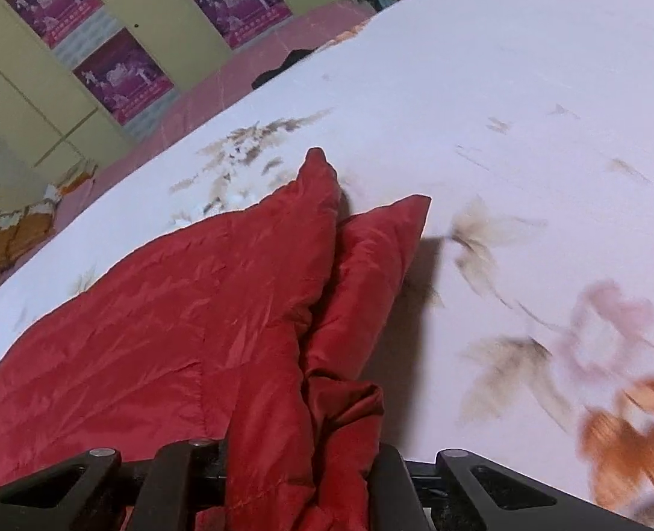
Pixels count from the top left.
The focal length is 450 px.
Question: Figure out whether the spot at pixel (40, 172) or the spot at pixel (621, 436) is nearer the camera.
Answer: the spot at pixel (621, 436)

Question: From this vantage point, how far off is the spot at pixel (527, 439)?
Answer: 169 millimeters

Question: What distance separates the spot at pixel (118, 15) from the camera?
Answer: 1972 millimeters

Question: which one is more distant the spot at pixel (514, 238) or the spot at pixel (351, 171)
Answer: the spot at pixel (351, 171)

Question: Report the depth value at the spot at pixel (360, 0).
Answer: 2554 millimeters

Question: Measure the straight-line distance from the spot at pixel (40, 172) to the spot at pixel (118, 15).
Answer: 1084 millimeters

